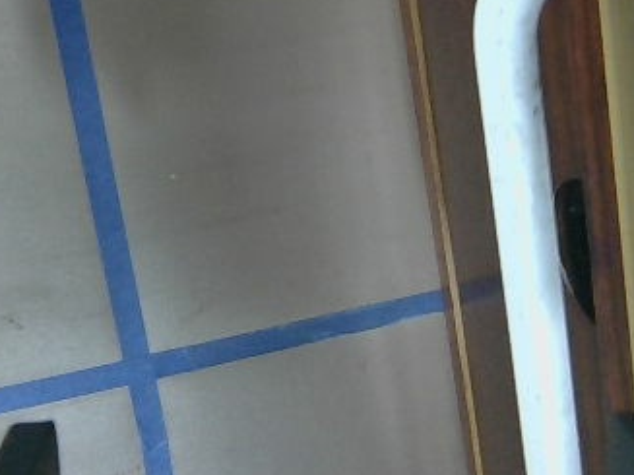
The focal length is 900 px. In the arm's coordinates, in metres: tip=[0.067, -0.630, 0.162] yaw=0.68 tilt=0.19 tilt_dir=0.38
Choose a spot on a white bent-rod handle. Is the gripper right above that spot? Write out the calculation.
White bent-rod handle: at (514, 229)
Spot straight below the gripper: (209, 199)
Error right in the image: about 0.040 m
Error up in the image: about 0.032 m, ignoring height (the point only appears below the landing spot because of the viewpoint)
Image right, in the arm's axes = (cos(yaw), sin(yaw)) = (cos(0.68), sin(0.68)) = (0.778, 0.629)
Image up, in the arm's axes = (-sin(yaw), cos(yaw)) = (-0.629, 0.778)
Move = error right * image right + error up * image up = 0.040 * (0.778, 0.629) + 0.032 * (-0.629, 0.778) = (0.011, 0.050) m
New position = tip + move = (0.067, -0.630) + (0.011, 0.050) = (0.078, -0.580) m
Distance to move = sqrt(0.011^2 + 0.050^2) = 0.051 m
Lined up (within 0.02 m)? 0.051 >= 0.02, so no
